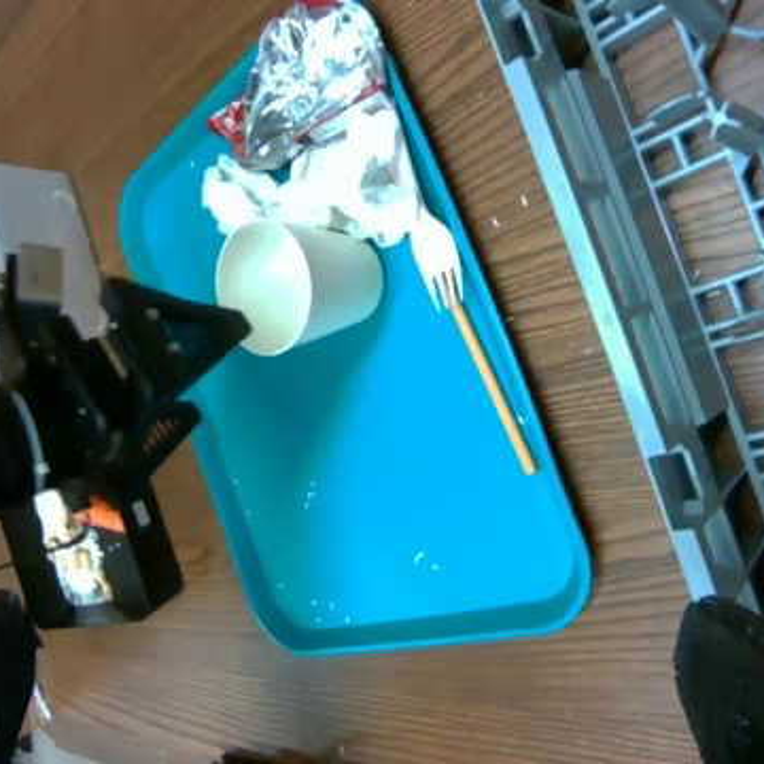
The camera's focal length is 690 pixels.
Does nudging the yellow-handled fork located at (484, 372) toward the right edge of the picture mean closing in on the foil wrapper located at (308, 62) sideways?
No.
Scanning upward from the bottom edge of the image, which of the foil wrapper located at (308, 62) or the yellow-handled fork located at (484, 372) do you hit last?
The foil wrapper.
From the camera's view, is the claim 'the foil wrapper located at (308, 62) is not left of the yellow-handled fork located at (484, 372)' mistaken?
Yes.
